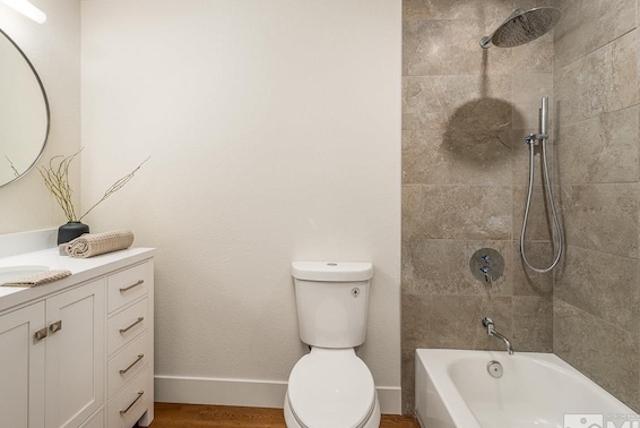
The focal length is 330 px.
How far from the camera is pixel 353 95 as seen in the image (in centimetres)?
178

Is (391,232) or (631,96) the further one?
(391,232)

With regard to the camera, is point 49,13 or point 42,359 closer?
point 42,359

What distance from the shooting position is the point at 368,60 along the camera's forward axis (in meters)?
1.77

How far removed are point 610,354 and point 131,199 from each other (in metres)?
2.40

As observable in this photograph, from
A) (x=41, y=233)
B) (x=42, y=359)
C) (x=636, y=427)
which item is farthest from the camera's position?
(x=41, y=233)

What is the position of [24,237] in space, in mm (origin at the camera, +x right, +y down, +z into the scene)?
(-1364, 105, 1515)

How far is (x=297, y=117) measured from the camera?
1.80 metres

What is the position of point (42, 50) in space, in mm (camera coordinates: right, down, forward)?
(-1386, -817, 1612)

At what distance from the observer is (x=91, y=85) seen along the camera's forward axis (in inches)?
72.9

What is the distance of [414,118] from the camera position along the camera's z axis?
69.6 inches

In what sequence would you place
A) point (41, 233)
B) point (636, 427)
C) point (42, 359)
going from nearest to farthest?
point (42, 359), point (636, 427), point (41, 233)

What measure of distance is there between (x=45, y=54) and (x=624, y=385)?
9.82 feet

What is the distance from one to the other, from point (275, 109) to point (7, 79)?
121 cm

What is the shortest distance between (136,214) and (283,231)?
845 millimetres

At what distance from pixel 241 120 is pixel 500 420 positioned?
78.0 inches

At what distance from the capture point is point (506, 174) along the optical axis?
5.76 ft

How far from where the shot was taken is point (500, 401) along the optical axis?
5.55ft

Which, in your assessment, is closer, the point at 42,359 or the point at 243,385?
the point at 42,359

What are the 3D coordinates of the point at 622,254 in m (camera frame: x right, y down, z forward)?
(1.21, 0.16, 1.37)

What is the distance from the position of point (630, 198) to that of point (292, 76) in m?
1.59

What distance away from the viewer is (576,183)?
161 cm

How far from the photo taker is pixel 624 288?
1363mm
